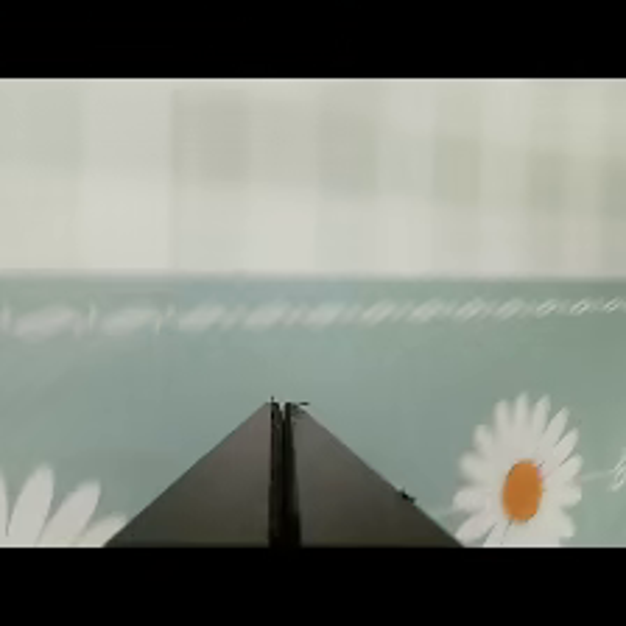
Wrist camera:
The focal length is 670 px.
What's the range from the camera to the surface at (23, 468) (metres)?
0.272 m

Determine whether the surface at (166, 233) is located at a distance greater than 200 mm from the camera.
Yes

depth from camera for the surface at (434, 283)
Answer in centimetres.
38.0 cm

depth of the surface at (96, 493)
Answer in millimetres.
288 mm

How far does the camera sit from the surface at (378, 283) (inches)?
14.2 in

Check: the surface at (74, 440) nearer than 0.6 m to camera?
Yes

